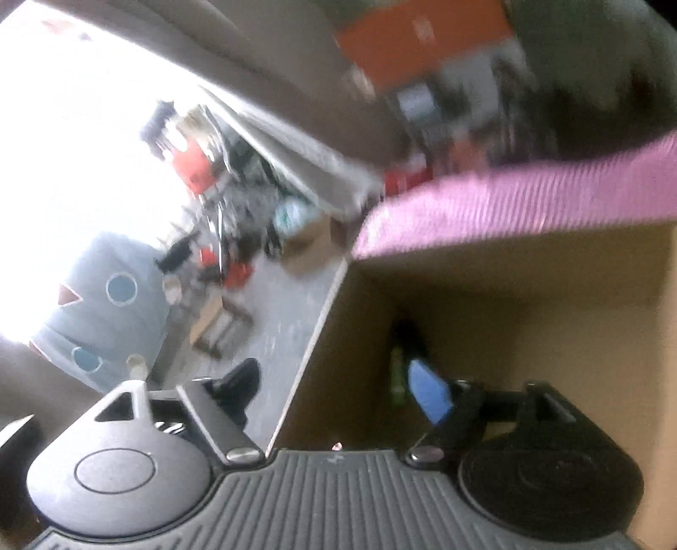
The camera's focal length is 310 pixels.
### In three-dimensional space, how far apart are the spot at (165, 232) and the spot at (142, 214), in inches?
It's about 8.2 inches.

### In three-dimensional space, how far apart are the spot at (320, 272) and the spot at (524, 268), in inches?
It's about 46.4 inches.

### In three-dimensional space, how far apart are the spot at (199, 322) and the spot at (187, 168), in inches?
It's about 34.4 inches.

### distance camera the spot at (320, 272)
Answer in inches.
54.8 inches.

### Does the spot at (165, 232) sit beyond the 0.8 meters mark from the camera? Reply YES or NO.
YES.

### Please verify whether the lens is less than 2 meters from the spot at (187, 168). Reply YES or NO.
YES.

